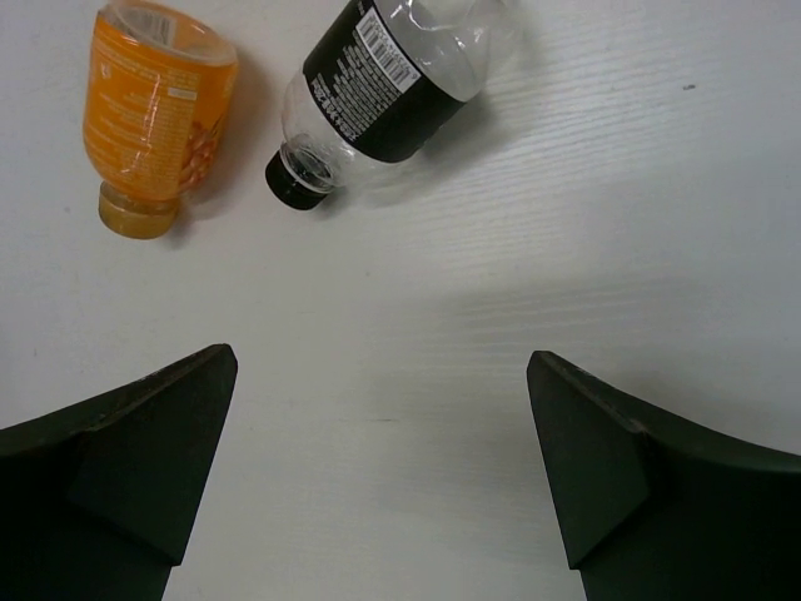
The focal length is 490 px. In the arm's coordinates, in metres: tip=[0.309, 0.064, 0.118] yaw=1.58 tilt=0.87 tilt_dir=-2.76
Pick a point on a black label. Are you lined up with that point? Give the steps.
Black label: pixel (371, 93)
Where the gripper would land if it went straight down: (473, 322)
Offset right in the picture ≈ -0.023 m
Offset up in the picture ≈ 0.094 m
Picture right, in the arm's axes = (cos(yaw), sin(yaw)) = (cos(1.58), sin(1.58)) = (-0.009, 1.000)
Picture up, in the arm's axes = (-sin(yaw), cos(yaw)) = (-1.000, -0.009)
Move = offset right * picture right + offset up * picture up = -0.023 * (-0.009, 1.000) + 0.094 * (-1.000, -0.009) = (-0.094, -0.024) m
Goal = tip + move = (0.309, 0.064) + (-0.094, -0.024) = (0.215, 0.040) m
Length of the move = sqrt((-0.094)^2 + (-0.024)^2) = 0.097 m
Lined up (within 0.02 m)? 0.097 >= 0.02, so no
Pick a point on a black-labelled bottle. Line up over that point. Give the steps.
Black-labelled bottle: pixel (396, 65)
Where the gripper would land if it went straight down: (473, 322)
Offset right in the picture ≈ -0.011 m
Offset up in the picture ≈ 0.101 m
Picture right, in the arm's axes = (cos(yaw), sin(yaw)) = (cos(1.58), sin(1.58)) = (-0.009, 1.000)
Picture up, in the arm's axes = (-sin(yaw), cos(yaw)) = (-1.000, -0.009)
Move = offset right * picture right + offset up * picture up = -0.011 * (-0.009, 1.000) + 0.101 * (-1.000, -0.009) = (-0.101, -0.012) m
Goal = tip + move = (0.309, 0.064) + (-0.101, -0.012) = (0.208, 0.052) m
Length of the move = sqrt((-0.101)^2 + (-0.012)^2) = 0.102 m
Lined up to begin with (within 0.02 m)? 0.102 >= 0.02, so no
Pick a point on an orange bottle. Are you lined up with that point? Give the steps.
Orange bottle: pixel (163, 71)
Where the gripper would land if it went straight down: (473, 322)
Offset right in the picture ≈ -0.124 m
Offset up in the picture ≈ 0.114 m
Picture right, in the arm's axes = (cos(yaw), sin(yaw)) = (cos(1.58), sin(1.58)) = (-0.009, 1.000)
Picture up, in the arm's axes = (-sin(yaw), cos(yaw)) = (-1.000, -0.009)
Move = offset right * picture right + offset up * picture up = -0.124 * (-0.009, 1.000) + 0.114 * (-1.000, -0.009) = (-0.113, -0.125) m
Goal = tip + move = (0.309, 0.064) + (-0.113, -0.125) = (0.196, -0.061) m
Length of the move = sqrt((-0.113)^2 + (-0.125)^2) = 0.169 m
Lined up (within 0.02 m)? 0.169 >= 0.02, so no
